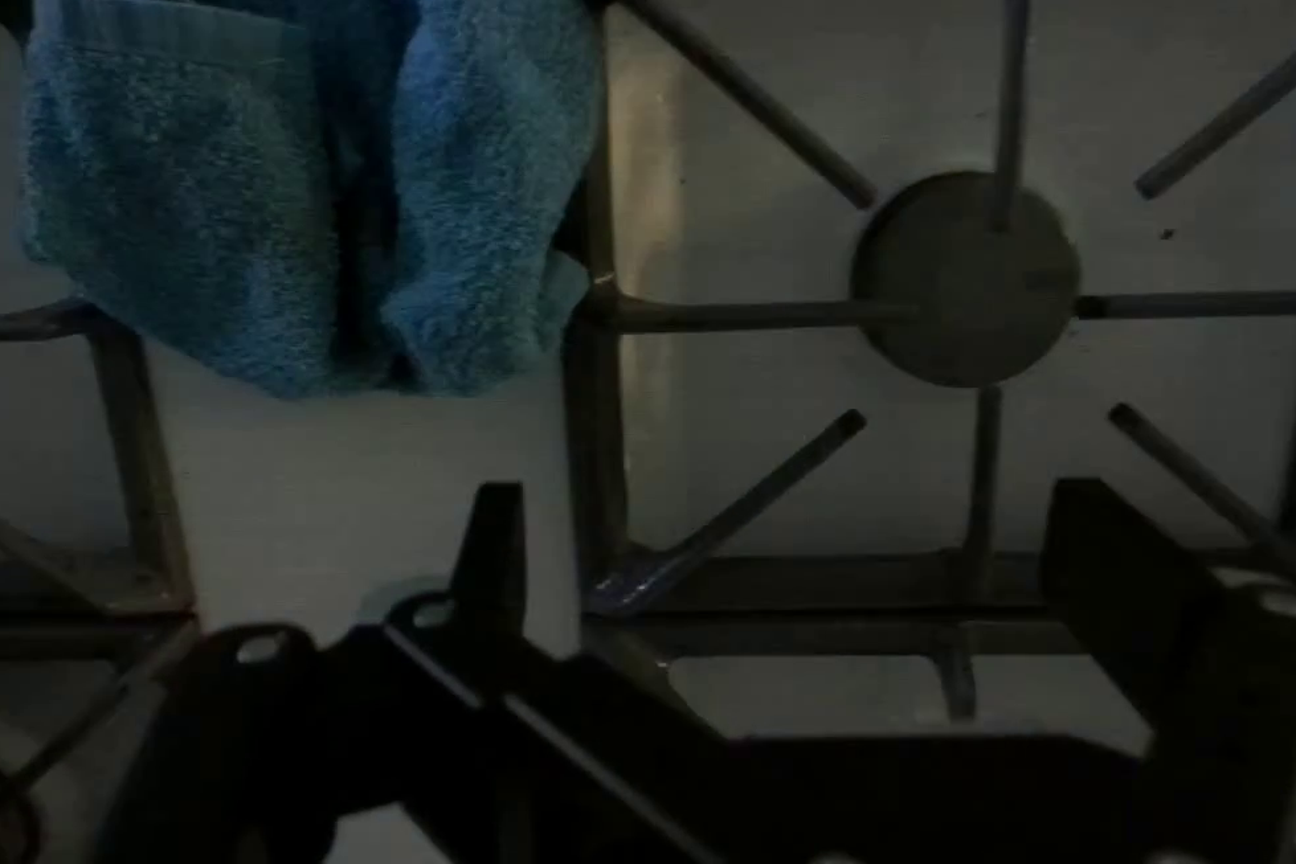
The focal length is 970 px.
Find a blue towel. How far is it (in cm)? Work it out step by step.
Position in the image: (311, 118)
Opposite edges: (25, 154), (588, 154)
Size in the image = 588 - 25 = 563 px
True size ≈ 15.3 cm
Distance from the camera = focal length * true size / size in the image = 970 * 15.3 / 563 = 26.4 cm
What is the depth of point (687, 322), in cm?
29.1
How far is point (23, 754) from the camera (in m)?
0.40
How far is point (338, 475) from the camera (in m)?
0.34
